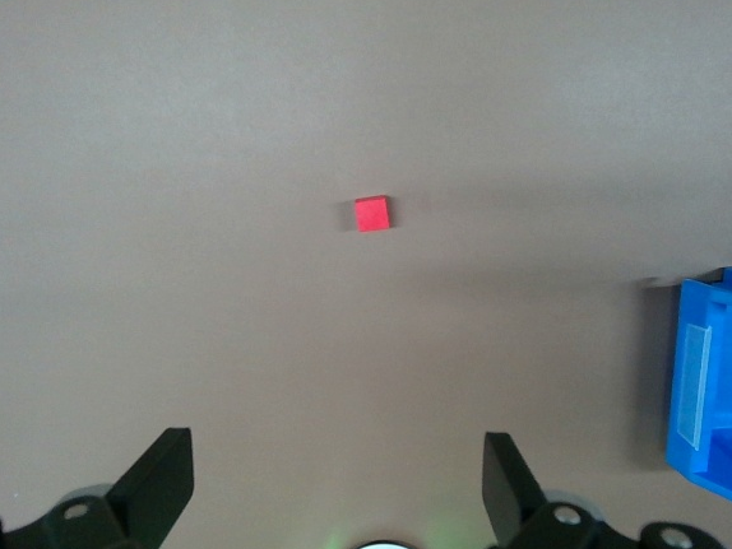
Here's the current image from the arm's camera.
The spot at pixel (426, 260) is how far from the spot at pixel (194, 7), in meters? 0.381
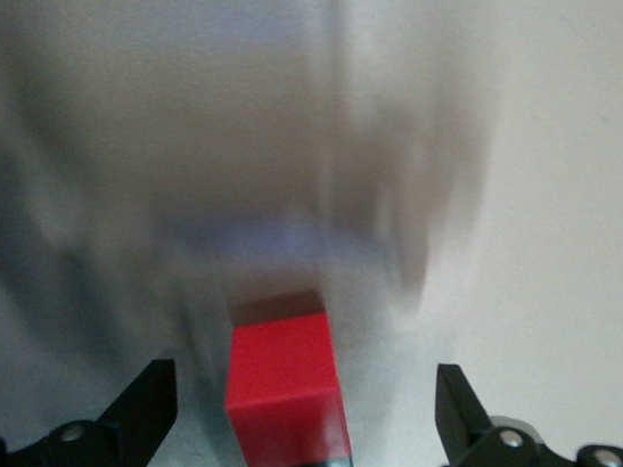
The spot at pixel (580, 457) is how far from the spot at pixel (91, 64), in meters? 0.150
